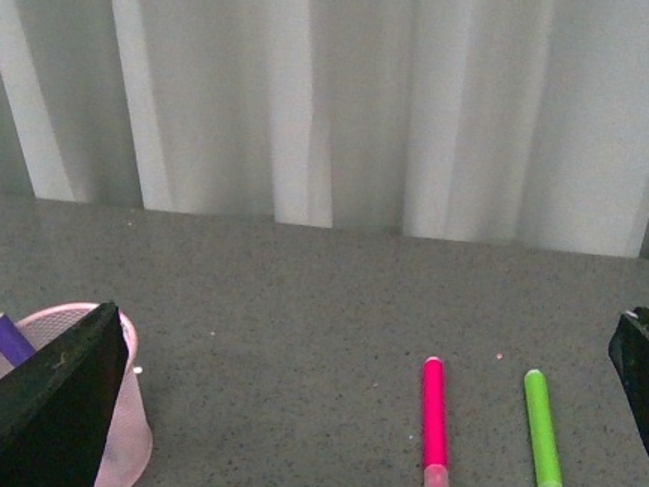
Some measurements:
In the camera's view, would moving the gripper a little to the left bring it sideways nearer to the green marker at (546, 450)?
no

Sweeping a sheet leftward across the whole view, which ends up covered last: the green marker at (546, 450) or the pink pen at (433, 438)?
the pink pen

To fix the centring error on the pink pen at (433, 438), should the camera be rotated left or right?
right

